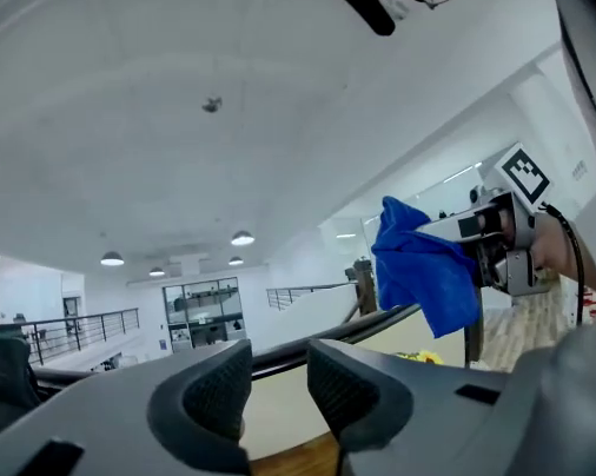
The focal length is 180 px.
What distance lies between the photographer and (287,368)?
403mm

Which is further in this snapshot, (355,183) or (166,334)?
(166,334)

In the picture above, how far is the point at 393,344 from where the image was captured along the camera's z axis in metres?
0.55

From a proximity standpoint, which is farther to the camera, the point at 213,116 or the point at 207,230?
the point at 207,230

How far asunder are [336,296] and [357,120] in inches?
90.64

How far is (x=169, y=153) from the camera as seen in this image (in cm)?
215.9

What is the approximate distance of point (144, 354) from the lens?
367.7 centimetres

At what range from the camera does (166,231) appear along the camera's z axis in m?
3.68

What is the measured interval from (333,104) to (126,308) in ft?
23.63

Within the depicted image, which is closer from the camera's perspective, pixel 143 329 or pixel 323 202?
pixel 323 202

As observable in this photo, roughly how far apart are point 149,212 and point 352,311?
4137mm

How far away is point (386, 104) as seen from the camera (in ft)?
5.52

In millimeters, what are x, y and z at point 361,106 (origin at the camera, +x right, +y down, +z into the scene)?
(818, -1659, 1966)

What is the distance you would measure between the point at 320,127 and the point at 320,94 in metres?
0.52

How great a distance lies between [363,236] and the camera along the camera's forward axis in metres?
4.13

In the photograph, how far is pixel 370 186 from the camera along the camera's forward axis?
233.9 centimetres

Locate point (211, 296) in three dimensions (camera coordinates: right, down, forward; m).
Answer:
(-3.074, 2.070, 5.672)

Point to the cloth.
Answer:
[421,266]
